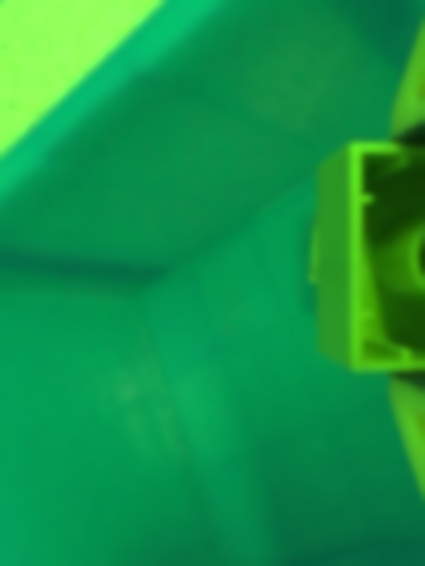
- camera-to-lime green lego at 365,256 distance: 9.3 centimeters
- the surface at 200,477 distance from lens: 25.0 centimeters
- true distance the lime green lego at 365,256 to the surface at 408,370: 1.9 centimeters
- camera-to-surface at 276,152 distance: 19.3 centimeters
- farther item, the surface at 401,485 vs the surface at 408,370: the surface at 401,485
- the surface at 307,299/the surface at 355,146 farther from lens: the surface at 307,299
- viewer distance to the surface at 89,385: 23.1 centimeters
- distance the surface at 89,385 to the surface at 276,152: 11.3 centimeters
